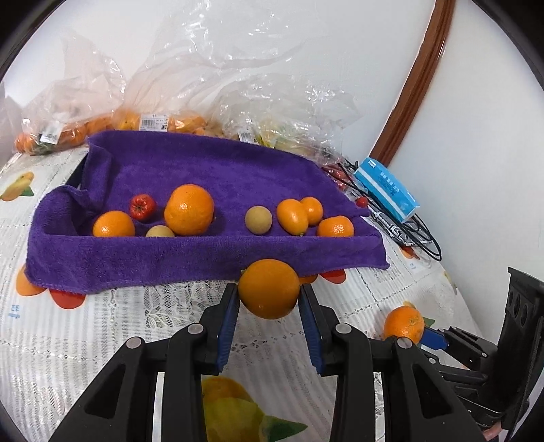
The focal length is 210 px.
> pixel 111,294 further from lens than the small red fruit at pixel 143,206
No
> Can you see whether pixel 248,402 or the purple towel at pixel 190,258 is farther from the camera?
The purple towel at pixel 190,258
> camera-to-pixel 283,120 minus camera-to-pixel 105,225? A rough figure will do.
8 in
> Distance, the small red fruit at pixel 143,206 to the purple towel at pixel 190,258? A rough figure will do.
3 in
> Estimate depth: pixel 190,148. A rough figure will do.
10 in
> What's the depth to pixel 262,355? A rough figure will do.
5 in
> How far does pixel 162,306 lie from the point of view of this shot? A rough figure will do.
5 in
> Report the point-to-point distance between pixel 248,402 and pixel 105,225. A rough figure will do.
6 in
